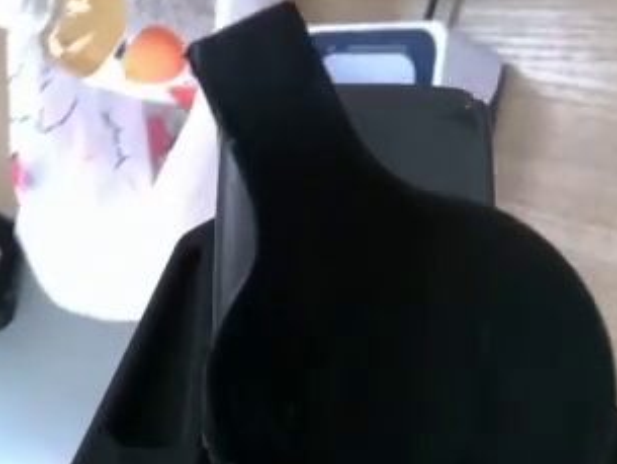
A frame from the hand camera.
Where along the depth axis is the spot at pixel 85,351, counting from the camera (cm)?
about 182.0 cm
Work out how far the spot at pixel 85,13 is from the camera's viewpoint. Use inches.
about 14.9 in
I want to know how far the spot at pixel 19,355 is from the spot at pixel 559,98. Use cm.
about 203.7 cm
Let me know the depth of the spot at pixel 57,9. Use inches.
about 14.7 in
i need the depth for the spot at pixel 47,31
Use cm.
about 37.6 cm
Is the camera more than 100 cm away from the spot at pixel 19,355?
yes
